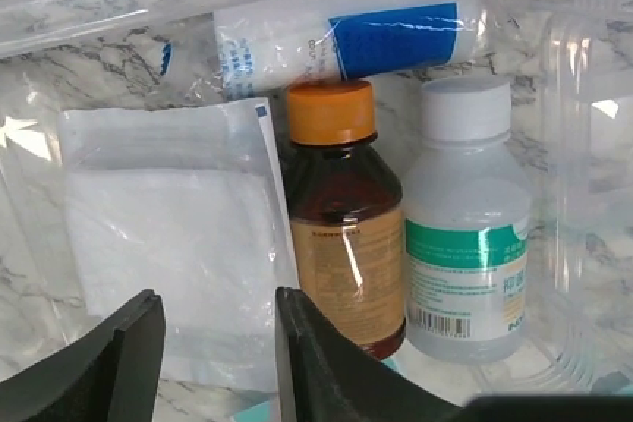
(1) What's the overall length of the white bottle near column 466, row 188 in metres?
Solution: 0.101m
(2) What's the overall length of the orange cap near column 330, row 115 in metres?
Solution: 0.028m
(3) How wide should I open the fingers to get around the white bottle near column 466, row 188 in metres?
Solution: 0.040m
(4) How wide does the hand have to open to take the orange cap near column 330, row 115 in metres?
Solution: 0.019m
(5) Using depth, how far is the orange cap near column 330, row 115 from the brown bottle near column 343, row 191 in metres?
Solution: 0.025m
